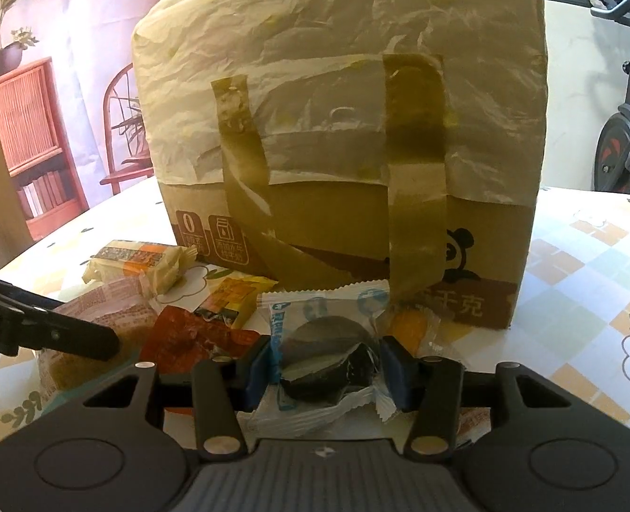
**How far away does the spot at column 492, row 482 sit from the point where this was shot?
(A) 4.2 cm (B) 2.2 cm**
A

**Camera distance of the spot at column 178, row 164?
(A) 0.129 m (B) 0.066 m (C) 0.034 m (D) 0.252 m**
D

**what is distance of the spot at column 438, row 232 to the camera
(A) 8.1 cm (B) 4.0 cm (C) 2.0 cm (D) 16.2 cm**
D

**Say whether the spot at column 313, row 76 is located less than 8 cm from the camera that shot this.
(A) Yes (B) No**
B

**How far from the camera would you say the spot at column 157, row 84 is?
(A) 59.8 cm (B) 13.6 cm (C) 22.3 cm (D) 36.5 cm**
C

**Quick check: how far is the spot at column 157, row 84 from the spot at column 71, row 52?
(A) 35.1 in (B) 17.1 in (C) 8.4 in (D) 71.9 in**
A

